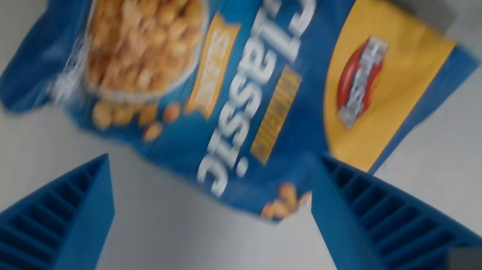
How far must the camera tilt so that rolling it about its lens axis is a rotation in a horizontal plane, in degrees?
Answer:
20 deg
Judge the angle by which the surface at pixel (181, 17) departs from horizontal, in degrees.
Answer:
6 deg
